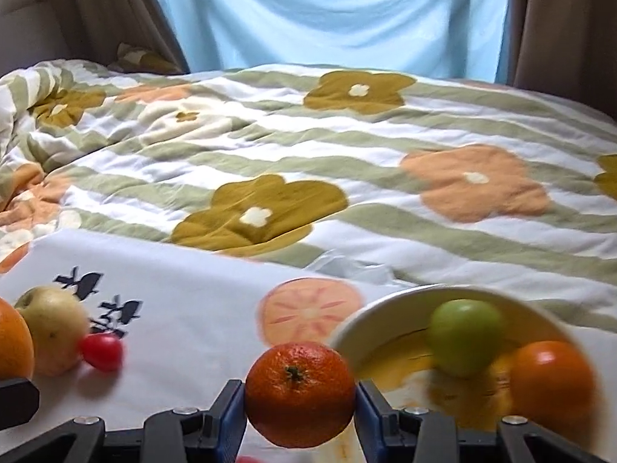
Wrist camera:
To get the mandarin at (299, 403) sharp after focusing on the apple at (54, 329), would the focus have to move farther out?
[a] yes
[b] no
b
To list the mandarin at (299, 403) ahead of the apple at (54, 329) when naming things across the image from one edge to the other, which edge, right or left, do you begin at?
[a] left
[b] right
b
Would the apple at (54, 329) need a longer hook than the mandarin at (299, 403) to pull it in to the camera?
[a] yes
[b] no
a
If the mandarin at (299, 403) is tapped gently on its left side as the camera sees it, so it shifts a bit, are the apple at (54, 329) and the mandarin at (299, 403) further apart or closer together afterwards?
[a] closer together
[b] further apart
b
